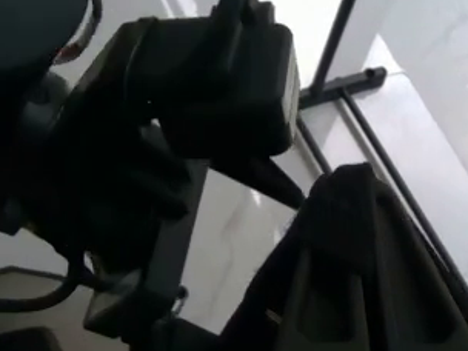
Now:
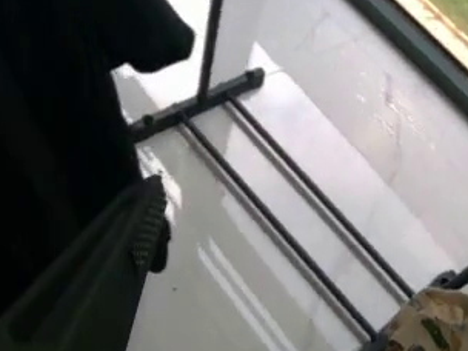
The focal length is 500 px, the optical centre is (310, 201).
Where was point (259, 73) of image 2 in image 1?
[380, 72]
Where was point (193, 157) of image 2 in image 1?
[285, 154]
